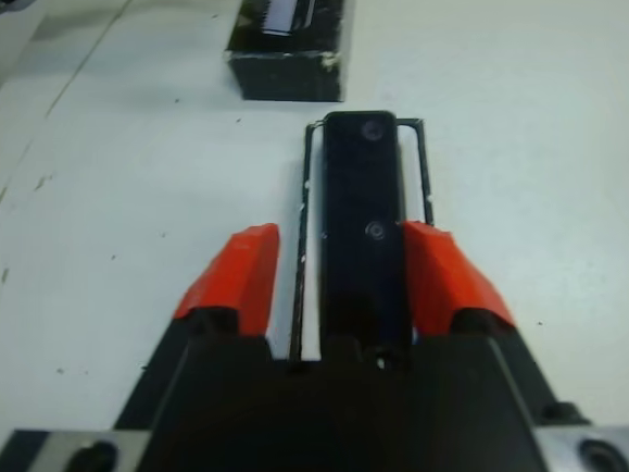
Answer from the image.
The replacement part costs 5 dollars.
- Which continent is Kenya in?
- Africa
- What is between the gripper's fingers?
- A long black rectangular object
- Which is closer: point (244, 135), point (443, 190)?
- point (443, 190)
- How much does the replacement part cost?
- 5 dollars
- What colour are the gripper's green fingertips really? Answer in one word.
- Red
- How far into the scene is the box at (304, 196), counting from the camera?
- 12.4 cm
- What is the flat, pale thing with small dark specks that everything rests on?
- A white tabletop
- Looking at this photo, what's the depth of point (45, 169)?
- 17.4 cm
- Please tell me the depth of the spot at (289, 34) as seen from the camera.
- 15.5 cm
